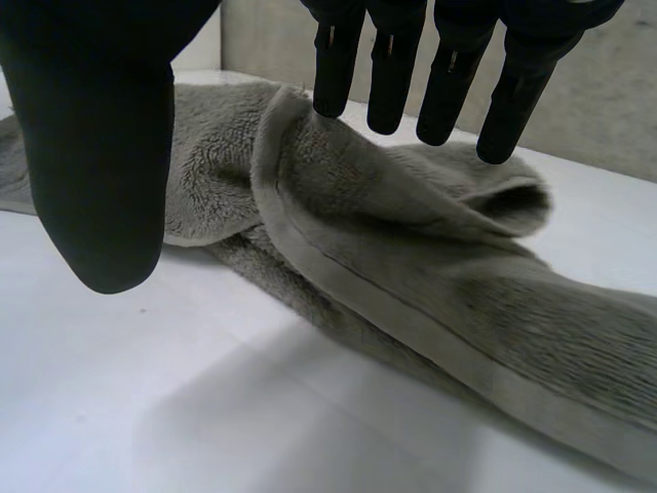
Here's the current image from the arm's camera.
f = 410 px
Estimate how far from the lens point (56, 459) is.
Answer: 5.6 in
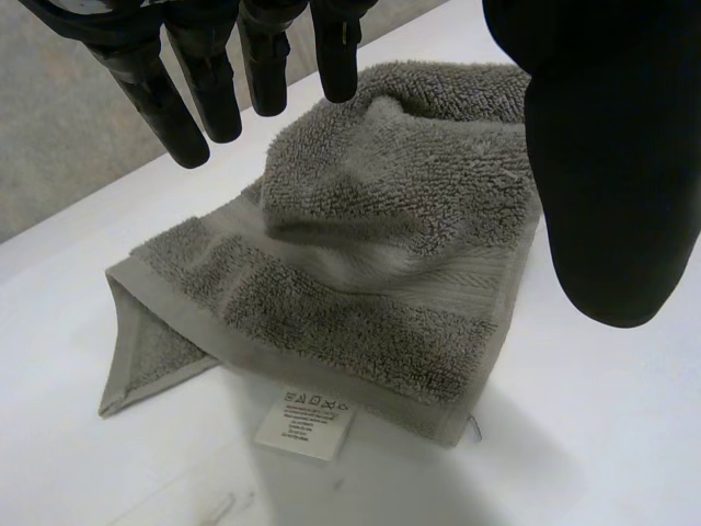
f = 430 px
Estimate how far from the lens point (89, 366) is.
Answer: 11.7 in
